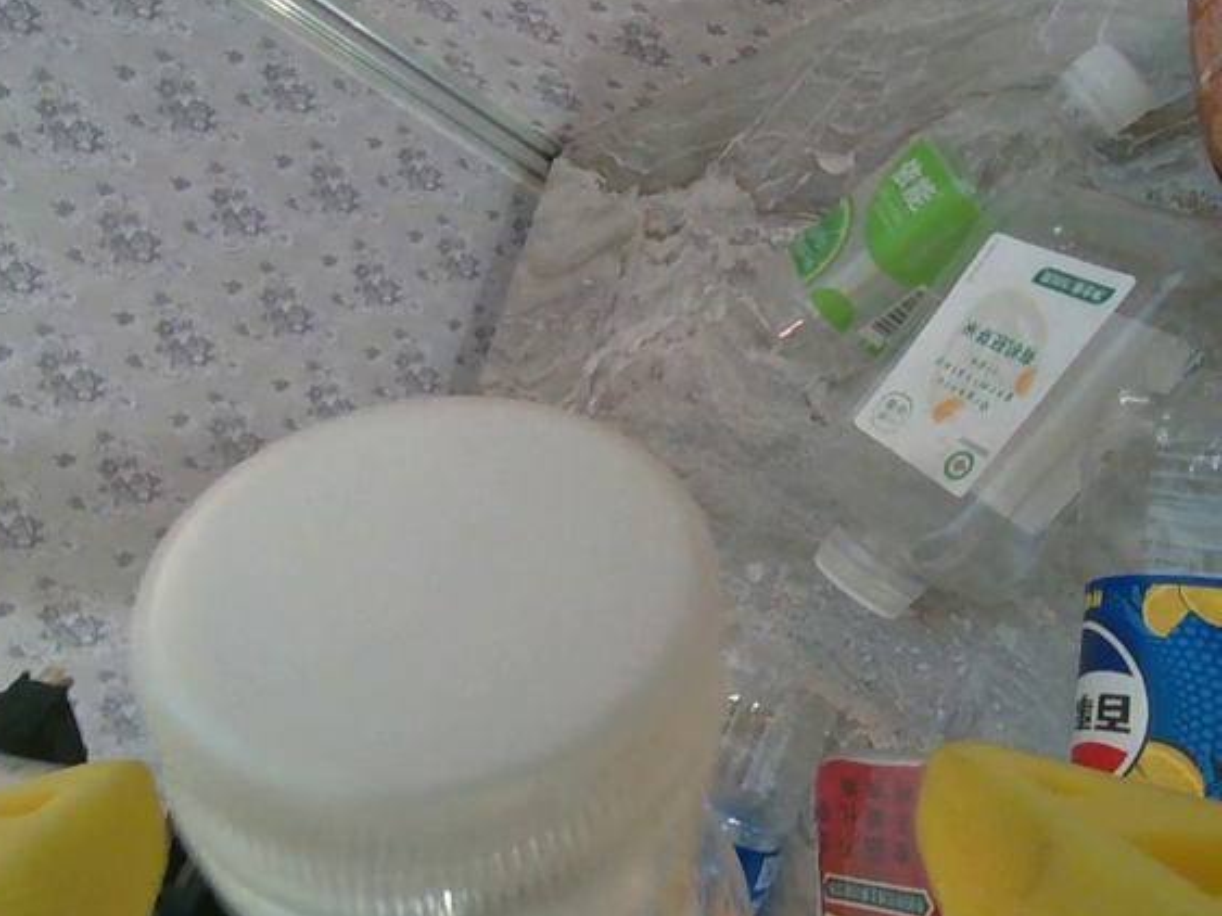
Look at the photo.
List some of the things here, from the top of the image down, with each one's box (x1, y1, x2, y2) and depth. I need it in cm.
1. clear bottle with white cap: [753, 43, 1157, 371]; 35.9 cm
2. plastic bottle green label: [864, 139, 979, 287]; 33.9 cm
3. clear plastic bottle: [812, 185, 1209, 619]; 29.4 cm
4. plastic bottle green label: [788, 195, 853, 284]; 37.6 cm
5. clear plastic bottle: [1072, 369, 1222, 799]; 21.8 cm
6. blue can: [1072, 575, 1222, 799]; 21.9 cm

